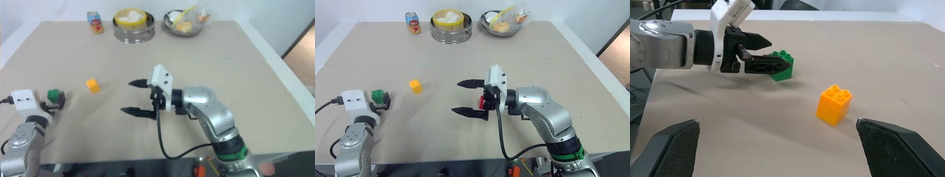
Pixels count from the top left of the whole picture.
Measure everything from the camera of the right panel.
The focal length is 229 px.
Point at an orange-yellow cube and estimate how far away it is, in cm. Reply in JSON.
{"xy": [833, 104], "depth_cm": 28.5}
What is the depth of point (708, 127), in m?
0.279
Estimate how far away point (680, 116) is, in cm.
29.0
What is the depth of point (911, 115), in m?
0.323
